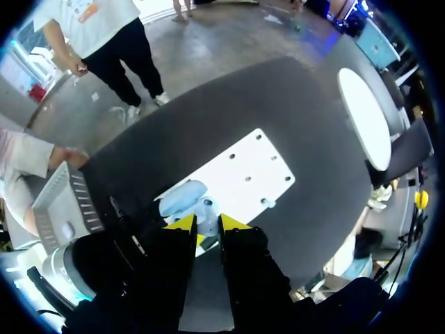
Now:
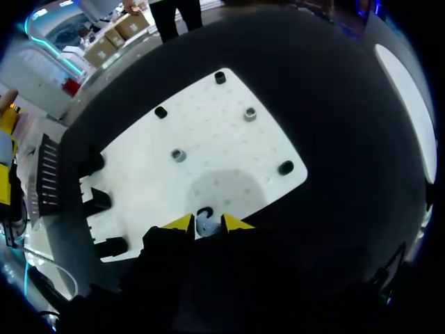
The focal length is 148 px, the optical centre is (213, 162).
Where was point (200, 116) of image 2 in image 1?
[253, 159]
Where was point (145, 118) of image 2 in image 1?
[218, 158]
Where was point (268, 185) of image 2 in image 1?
[282, 186]
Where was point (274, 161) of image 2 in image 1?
[283, 177]
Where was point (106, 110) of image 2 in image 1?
[165, 145]
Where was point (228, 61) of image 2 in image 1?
[256, 121]
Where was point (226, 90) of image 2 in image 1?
[261, 144]
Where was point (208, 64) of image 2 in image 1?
[246, 122]
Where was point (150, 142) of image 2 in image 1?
[228, 173]
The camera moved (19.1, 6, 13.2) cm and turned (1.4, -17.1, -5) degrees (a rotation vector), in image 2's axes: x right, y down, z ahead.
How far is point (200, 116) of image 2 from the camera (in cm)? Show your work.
Same point in image 1: (253, 159)
Lens distortion: small
Corrected for the turn = (253, 159) rotated by (-1.4, 17.1, 5) degrees = (306, 169)
Parallax in x = 306 − 200 = 106 px
Pixels from centre = 306 − 213 = 93 px
Depth = (focal length × move right − pixels from centre × move ahead) / parallax = (148 × 19.1 − 93 × 13.2) / 106 = (2826.8 − 1227.6) / 106 = 1599.2 / 106 = 15.1 cm
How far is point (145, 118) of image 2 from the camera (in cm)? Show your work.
Same point in image 1: (218, 158)
Lens distortion: too large to triangulate
Estimated depth ≈ 16.9 cm
